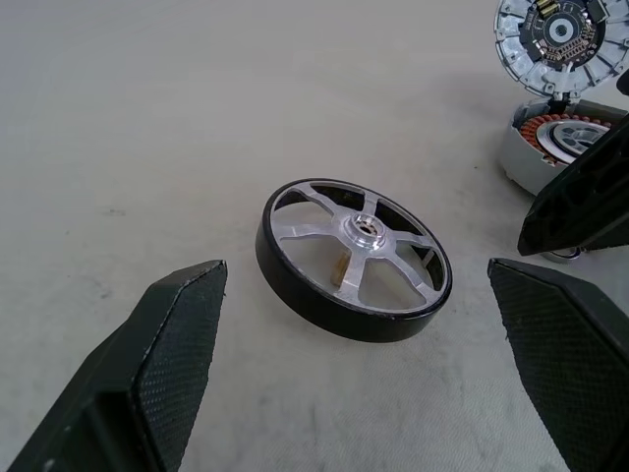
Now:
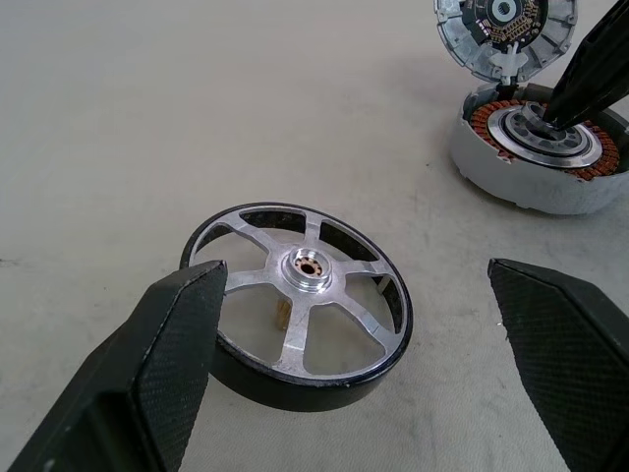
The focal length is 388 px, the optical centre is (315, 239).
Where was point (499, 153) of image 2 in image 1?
[545, 157]
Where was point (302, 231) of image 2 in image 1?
[361, 205]
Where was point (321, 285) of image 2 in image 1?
[376, 243]
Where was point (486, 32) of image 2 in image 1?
[542, 52]
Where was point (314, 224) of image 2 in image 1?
[371, 201]
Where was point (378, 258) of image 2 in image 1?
[425, 234]
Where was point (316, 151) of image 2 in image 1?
[375, 147]
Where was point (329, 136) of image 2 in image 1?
[388, 135]
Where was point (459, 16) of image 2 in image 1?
[517, 35]
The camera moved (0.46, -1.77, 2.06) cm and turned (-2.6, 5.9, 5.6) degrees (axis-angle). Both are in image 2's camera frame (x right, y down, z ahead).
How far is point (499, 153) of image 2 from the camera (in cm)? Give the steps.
Match in image 1: (545, 157)
Lens distortion: small
Corrected for the turn = (545, 157) rotated by (2.6, -5.9, -5.6) degrees = (487, 124)
Disparity in y = 124 − 153 = -29 px
Pixels from centre = 124 − 239 = -115 px
Depth = (focal length × move down − pixels from centre × move ahead) ÷ disparity = (388 × (-1.77) − (-115) × 2.06) ÷ (-29) = (-686.76 − (-236.9)) ÷ (-29) = -449.86 ÷ (-29) = 15.5 cm
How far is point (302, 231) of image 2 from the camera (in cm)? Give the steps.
Match in image 1: (361, 205)
Lens distortion: small
Corrected for the turn = (361, 205) rotated by (2.6, -5.9, -5.6) degrees = (317, 185)
Disparity in y = 185 − 231 = -46 px
Pixels from centre = 185 − 239 = -54 px
Depth = (focal length × move down − pixels from centre × move ahead) ÷ disparity = (388 × (-1.77) − (-54) × 2.06) ÷ (-46) = (-686.76 − (-111.24)) ÷ (-46) = -575.52 ÷ (-46) = 12.5 cm
